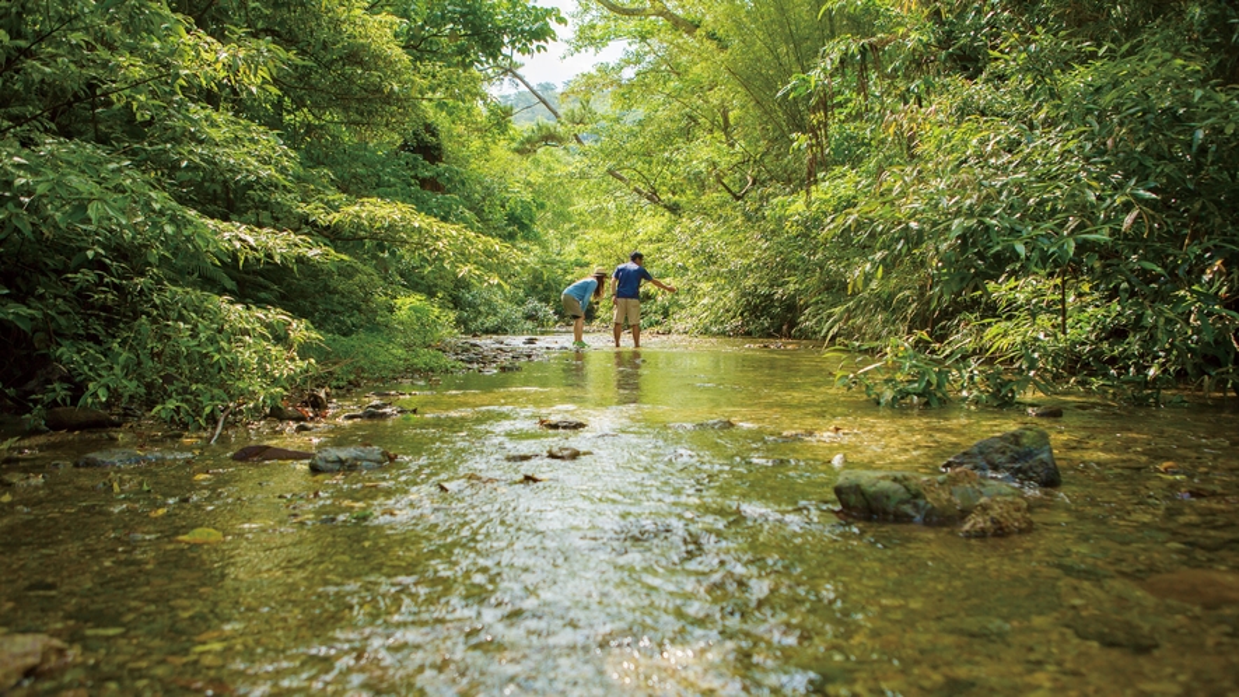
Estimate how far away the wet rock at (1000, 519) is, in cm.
242.8
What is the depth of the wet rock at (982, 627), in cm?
171.2
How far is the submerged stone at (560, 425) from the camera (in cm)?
459.8
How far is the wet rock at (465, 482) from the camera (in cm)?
312.1
